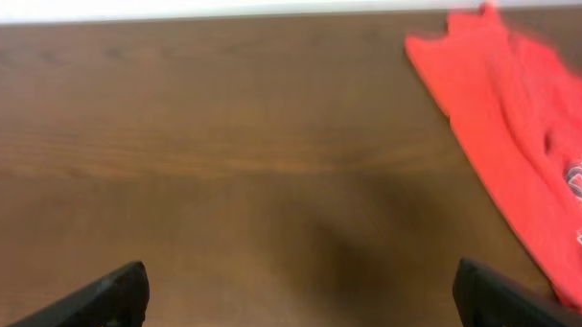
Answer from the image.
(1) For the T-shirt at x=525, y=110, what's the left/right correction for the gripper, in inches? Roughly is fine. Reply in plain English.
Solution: The side offset from the fingertips to the T-shirt works out to 11 inches right.
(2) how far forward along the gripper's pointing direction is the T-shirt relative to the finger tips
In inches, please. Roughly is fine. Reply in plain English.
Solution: Moving straight along its axis, the tool tip reaches the level of the T-shirt after 12 inches.
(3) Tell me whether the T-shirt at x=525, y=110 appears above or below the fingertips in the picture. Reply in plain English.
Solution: In the picture, the T-shirt at x=525, y=110 is above the fingertips.
